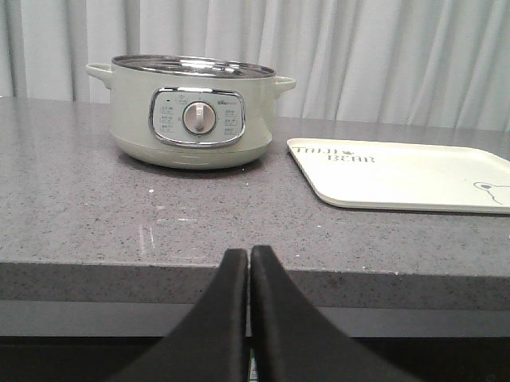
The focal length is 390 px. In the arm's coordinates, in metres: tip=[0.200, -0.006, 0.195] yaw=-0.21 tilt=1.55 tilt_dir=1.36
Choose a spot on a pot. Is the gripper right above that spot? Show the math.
Pot: at (186, 111)
Where the gripper would land: below the picture
Offset right in the picture ≈ -0.062 m
Offset up in the picture ≈ 0.367 m
Picture right, in the arm's axes = (cos(yaw), sin(yaw)) = (cos(-0.21), sin(-0.21)) = (0.978, -0.208)
Picture up, in the arm's axes = (-sin(yaw), cos(yaw)) = (0.208, 0.978)
Move = offset right * picture right + offset up * picture up = -0.062 * (0.978, -0.208) + 0.367 * (0.208, 0.978) = (0.016, 0.372) m
Goal = tip + move = (0.200, -0.006) + (0.016, 0.372) = (0.216, 0.366) m
Distance to move = sqrt(0.016^2 + 0.372^2) = 0.372 m
Lined up (within 0.02 m)? 0.372 >= 0.02, so no
